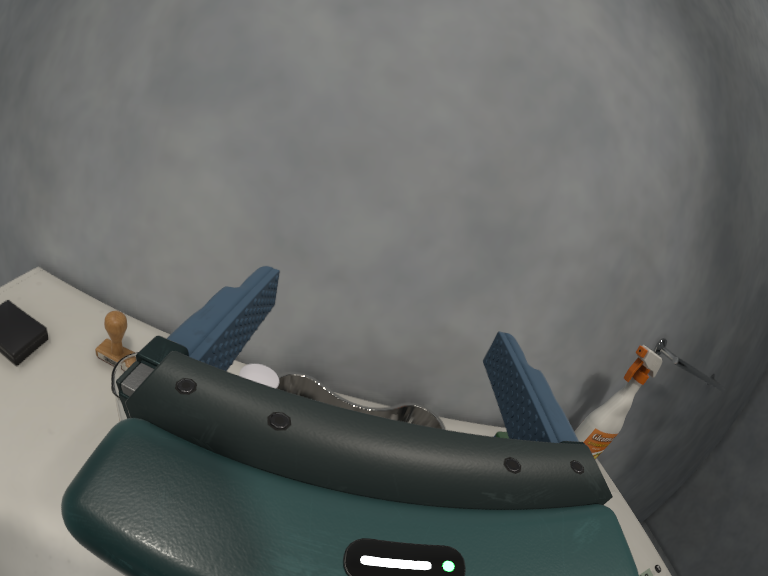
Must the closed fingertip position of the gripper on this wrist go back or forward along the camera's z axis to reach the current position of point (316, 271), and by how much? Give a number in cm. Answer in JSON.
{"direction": "forward", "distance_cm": 23.6}

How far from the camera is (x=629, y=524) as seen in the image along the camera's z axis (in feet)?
1.044

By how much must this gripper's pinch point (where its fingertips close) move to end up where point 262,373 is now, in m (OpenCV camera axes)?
(-0.087, 0.045, 0.052)

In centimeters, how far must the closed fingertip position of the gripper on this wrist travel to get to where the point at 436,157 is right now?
26.7

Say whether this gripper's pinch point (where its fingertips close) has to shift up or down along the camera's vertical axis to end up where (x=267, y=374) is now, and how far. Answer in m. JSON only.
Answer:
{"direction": "down", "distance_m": 0.046}

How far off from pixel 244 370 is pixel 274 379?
0.072 ft

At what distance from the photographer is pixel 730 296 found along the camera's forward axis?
1.694 ft

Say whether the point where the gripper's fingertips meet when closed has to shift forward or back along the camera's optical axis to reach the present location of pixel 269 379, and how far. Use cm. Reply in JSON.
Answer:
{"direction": "forward", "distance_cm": 5.0}

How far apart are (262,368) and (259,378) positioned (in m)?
0.011

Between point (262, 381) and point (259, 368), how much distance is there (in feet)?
0.044

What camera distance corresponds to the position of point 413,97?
12.56 inches

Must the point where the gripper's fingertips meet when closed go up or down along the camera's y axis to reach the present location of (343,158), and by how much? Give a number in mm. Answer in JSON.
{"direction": "up", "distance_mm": 164}

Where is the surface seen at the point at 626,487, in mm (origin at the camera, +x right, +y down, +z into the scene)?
(997, 820, 838)

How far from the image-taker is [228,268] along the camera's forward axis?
0.375 m

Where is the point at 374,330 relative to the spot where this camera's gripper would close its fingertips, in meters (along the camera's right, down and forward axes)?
(-0.015, 0.043, 0.275)

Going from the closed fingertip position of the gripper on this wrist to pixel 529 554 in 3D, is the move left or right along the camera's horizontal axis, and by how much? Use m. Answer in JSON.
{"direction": "right", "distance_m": 0.024}

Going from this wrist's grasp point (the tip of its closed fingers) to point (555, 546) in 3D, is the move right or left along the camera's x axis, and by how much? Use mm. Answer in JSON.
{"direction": "right", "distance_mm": 30}

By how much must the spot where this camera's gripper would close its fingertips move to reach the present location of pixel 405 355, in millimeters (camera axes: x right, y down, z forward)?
(29, 82, 296)

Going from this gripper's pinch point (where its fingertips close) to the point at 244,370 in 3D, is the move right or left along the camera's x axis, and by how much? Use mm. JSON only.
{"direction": "left", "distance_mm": 98}

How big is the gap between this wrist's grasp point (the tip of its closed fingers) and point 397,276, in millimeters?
251
